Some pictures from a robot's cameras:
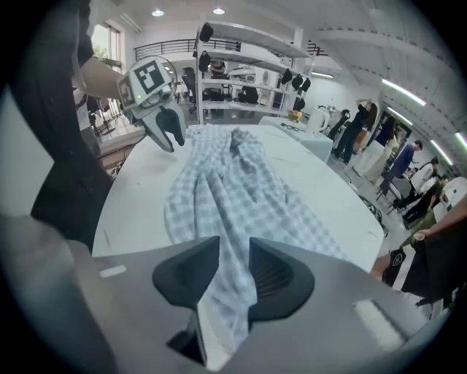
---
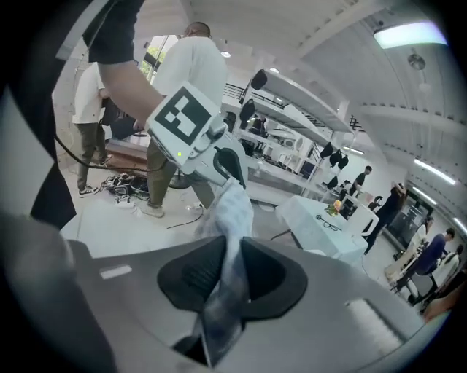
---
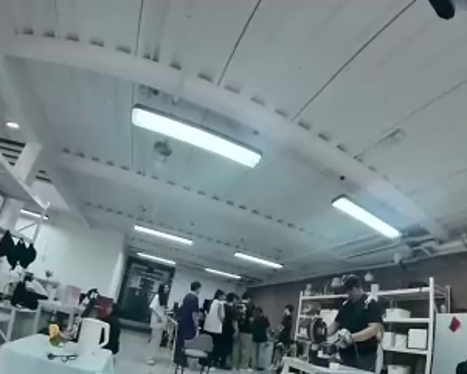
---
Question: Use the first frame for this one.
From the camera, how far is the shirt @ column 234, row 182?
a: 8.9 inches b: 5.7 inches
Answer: a

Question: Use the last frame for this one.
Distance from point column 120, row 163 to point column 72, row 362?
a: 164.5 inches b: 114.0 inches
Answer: b

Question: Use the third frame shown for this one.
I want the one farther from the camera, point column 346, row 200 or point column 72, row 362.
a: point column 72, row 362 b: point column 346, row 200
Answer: b

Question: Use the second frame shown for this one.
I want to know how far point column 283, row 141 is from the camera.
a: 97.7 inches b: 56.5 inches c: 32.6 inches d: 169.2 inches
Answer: b

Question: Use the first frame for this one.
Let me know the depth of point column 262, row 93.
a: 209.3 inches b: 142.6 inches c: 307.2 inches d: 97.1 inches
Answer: b

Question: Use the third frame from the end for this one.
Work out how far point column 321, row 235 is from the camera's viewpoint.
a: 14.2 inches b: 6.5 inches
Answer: b

